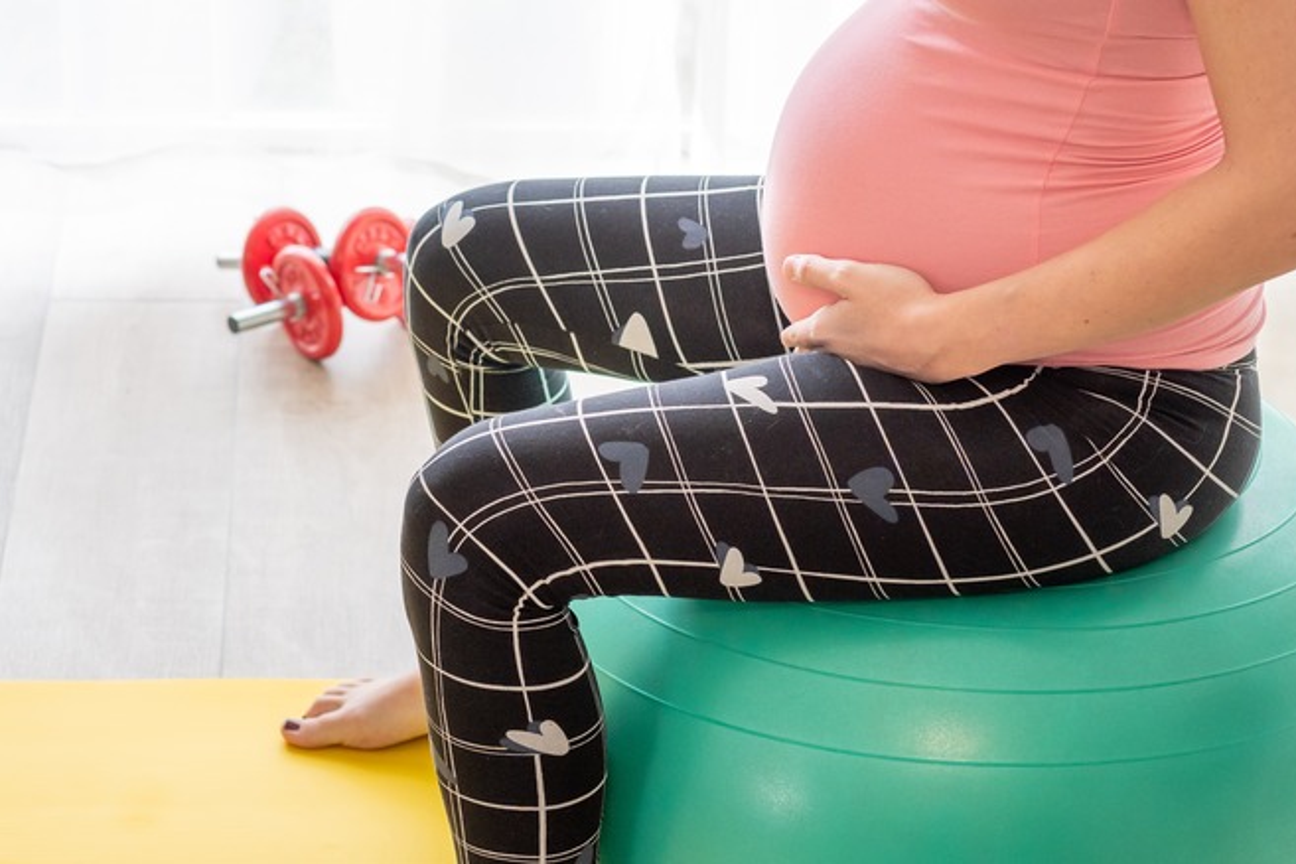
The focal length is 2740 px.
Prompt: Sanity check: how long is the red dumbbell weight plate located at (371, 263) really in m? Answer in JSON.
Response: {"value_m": 0.15}

